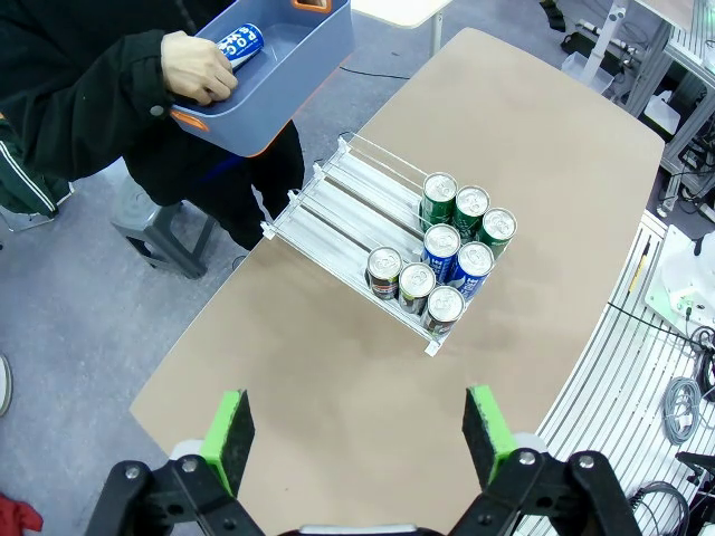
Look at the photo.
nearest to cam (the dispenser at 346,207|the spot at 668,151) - the dispenser at 346,207
